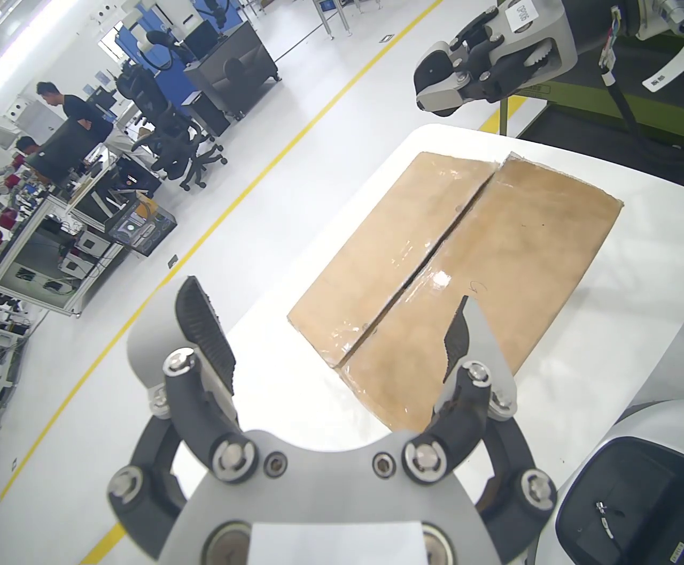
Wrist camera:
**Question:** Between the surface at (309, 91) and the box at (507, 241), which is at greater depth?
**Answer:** surface at (309, 91)

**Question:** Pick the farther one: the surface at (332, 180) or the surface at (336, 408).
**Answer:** surface at (332, 180)

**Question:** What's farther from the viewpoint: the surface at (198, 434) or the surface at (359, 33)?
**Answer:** surface at (359, 33)

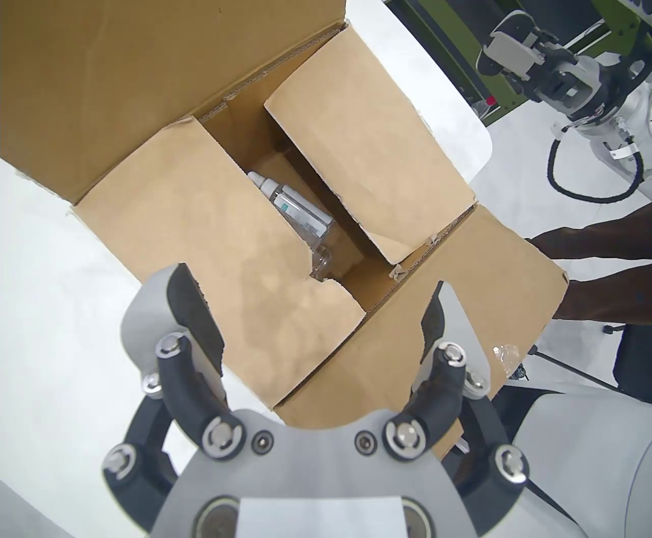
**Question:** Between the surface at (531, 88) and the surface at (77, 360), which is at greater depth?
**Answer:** surface at (77, 360)

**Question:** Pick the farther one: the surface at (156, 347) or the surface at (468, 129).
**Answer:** surface at (468, 129)

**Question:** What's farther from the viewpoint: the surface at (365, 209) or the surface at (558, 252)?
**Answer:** surface at (558, 252)

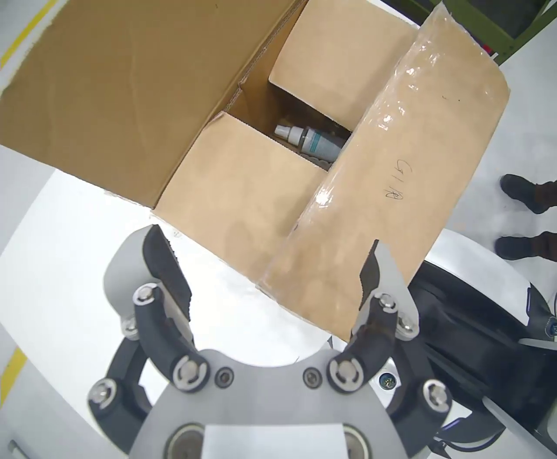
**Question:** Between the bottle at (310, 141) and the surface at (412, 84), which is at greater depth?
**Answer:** bottle at (310, 141)

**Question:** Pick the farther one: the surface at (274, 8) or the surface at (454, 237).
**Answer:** surface at (454, 237)

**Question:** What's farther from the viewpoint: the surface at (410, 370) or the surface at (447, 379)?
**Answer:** surface at (447, 379)

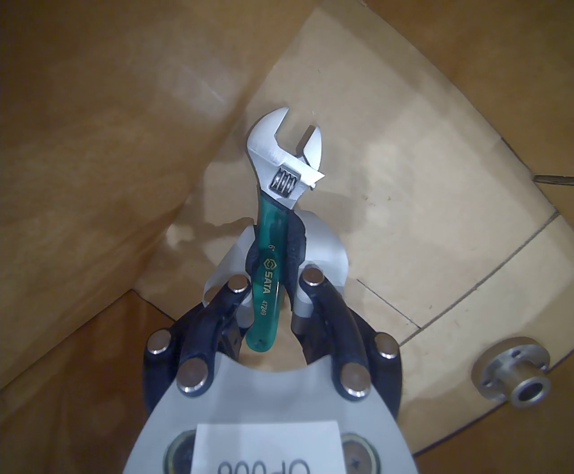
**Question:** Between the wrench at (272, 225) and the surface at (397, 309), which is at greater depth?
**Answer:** surface at (397, 309)

